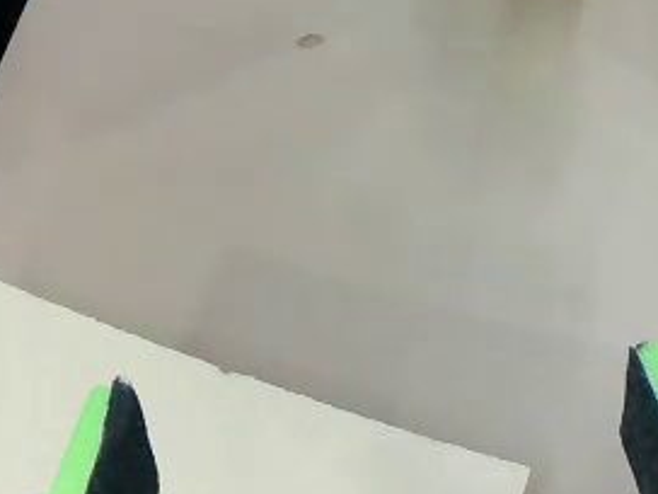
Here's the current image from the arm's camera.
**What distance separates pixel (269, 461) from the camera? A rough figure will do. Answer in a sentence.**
Along the camera's viewing axis, pixel (269, 461) is 38 centimeters out.

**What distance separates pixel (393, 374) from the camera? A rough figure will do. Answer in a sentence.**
Along the camera's viewing axis, pixel (393, 374) is 49 centimeters out.

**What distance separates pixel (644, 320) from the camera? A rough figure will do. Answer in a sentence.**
Along the camera's viewing axis, pixel (644, 320) is 46 centimeters out.

